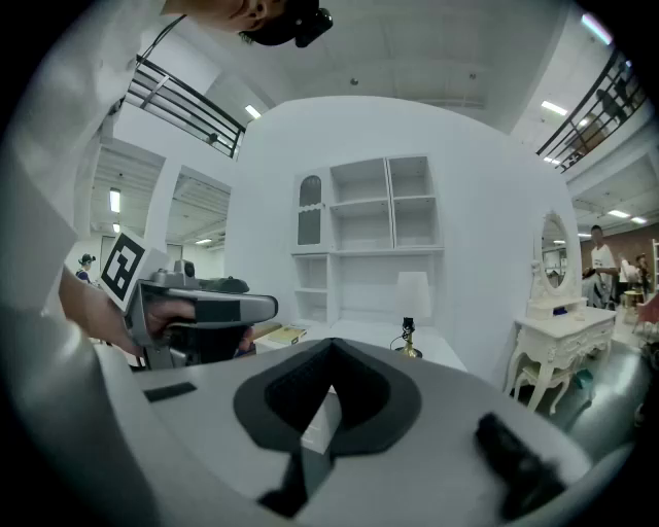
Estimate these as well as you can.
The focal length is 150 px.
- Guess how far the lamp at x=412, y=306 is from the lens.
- 21.7 in
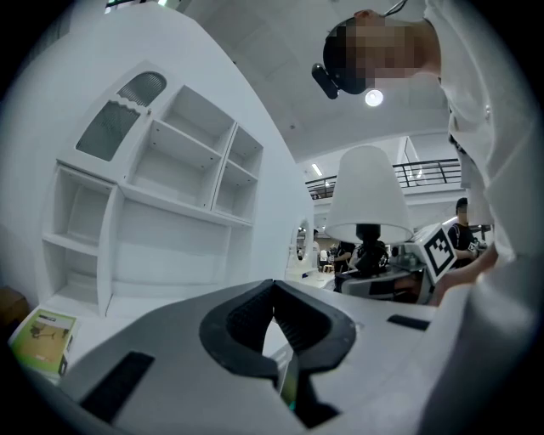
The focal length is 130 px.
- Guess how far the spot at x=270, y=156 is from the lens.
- 57.1 in
